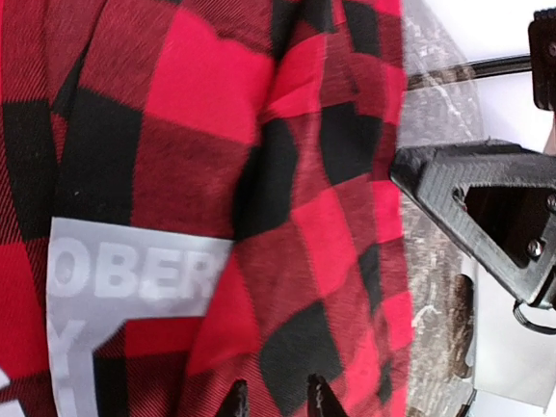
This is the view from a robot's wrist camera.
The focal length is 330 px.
range the surface at (339,76) to the red-and-black checked flannel at (213,128) - 8.8 cm
sensor-to-red-and-black checked flannel at (213,128) distance - 10.4 cm
the surface at (116,198) depth - 8.3 cm
point-to-point distance the surface at (162,372)–the surface at (531,140) - 79.2 cm
